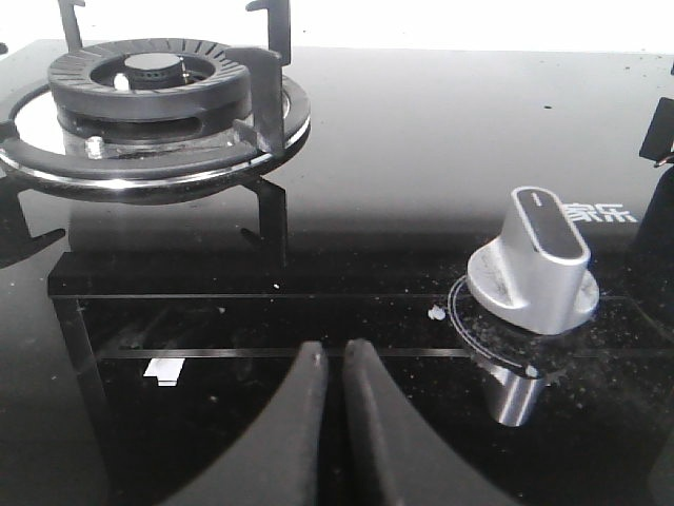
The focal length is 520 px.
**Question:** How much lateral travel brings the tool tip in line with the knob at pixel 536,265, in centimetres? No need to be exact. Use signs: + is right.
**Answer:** +6

